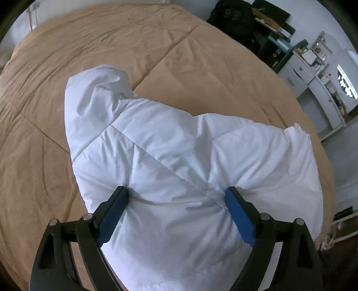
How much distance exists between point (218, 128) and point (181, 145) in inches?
1.69

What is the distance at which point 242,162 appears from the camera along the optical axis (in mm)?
111

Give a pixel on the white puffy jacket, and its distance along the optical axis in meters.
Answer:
[179, 156], 0.107 meters

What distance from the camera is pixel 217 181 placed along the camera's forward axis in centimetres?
10.8

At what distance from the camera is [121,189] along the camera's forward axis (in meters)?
0.097

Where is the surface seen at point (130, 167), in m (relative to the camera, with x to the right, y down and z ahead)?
(-0.037, 0.014, 0.105)

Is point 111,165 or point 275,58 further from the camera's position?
point 275,58

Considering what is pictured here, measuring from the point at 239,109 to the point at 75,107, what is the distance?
0.275 m

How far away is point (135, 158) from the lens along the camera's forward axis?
0.348 ft

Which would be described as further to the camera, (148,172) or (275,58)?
(275,58)

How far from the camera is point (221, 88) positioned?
0.265 m

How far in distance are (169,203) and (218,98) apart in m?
0.224

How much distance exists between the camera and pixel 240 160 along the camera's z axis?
0.111 metres

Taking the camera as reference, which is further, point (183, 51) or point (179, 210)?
point (183, 51)

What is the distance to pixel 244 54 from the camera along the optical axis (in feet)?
1.385

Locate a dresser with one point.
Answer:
(317, 78)

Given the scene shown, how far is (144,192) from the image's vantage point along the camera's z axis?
0.338 feet

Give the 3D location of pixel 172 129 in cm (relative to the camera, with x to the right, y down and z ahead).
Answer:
(-0.3, -1.6, 10.8)

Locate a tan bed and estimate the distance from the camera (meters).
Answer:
(201, 74), 0.272 meters

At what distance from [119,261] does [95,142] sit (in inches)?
4.22
